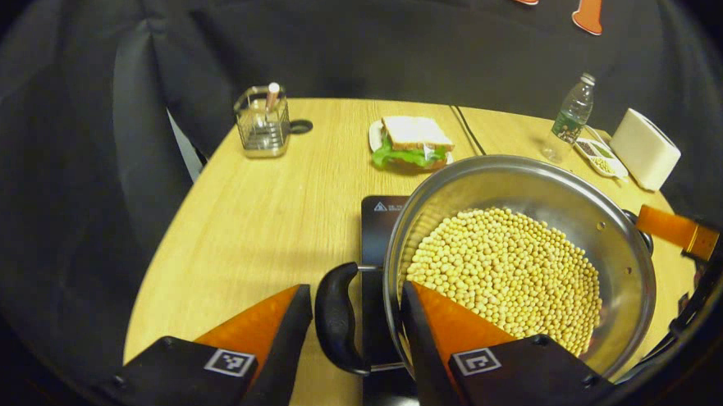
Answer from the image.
From where the camera stands, is the point at [336, 200] or the point at [276, 27] closer? Answer: point at [336, 200]
From where the camera stands, is the point at [373, 259] or the point at [394, 268] closer? Answer: point at [394, 268]
From where the camera stands, is the point at [368, 190] or the point at [144, 282] closer? Answer: point at [144, 282]
Please give distance of the point at [483, 87] from the point at [394, 268]. Report lengths in cm. Number only. Answer: 69.5
